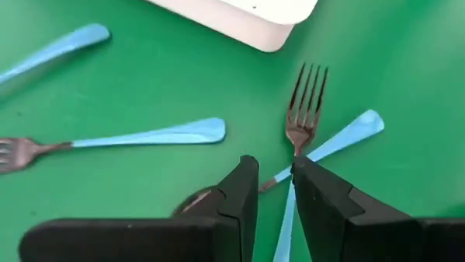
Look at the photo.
OK, so which way does the thin teal handle at pixel (x=366, y=126) need to be slid to line up with the gripper, left or right in this view? Answer: left
Which horizontal direction in the frame leads the blue handle at pixel (x=91, y=33) to the thin teal handle at pixel (x=366, y=126)? Answer: right
If the robot picked up the thin teal handle at pixel (x=366, y=126) and carried it over to the blue handle at pixel (x=91, y=33), would it move up or down in the image? Answer: up
